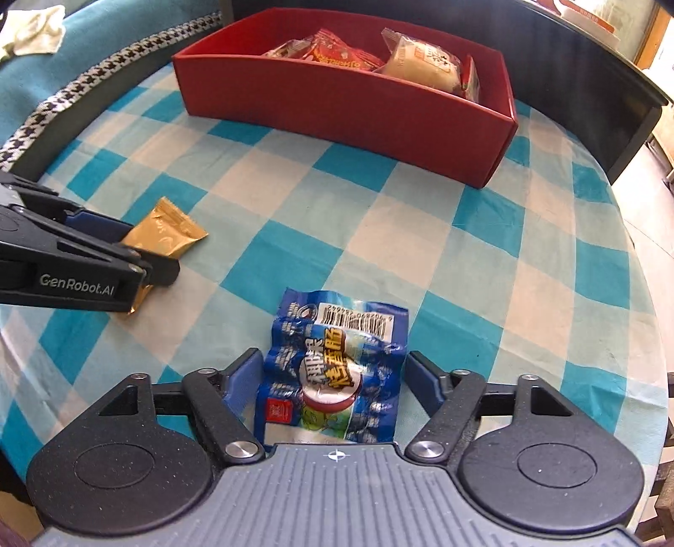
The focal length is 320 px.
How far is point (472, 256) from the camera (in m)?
0.19
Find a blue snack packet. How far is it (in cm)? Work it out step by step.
Position in the image: (335, 357)
Opposite edges: (264, 363), (399, 384)
Size in pixels = √((399 - 264)² + (384 - 363)²) = 137 px
True size ≈ 5.9 cm
Distance from the camera = focal length × true size / size in pixels = 320 × 5.9 / 137 = 13.8 cm
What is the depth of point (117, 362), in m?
0.15
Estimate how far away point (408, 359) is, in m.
0.12
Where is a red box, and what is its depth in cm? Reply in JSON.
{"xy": [438, 131], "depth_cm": 19.2}
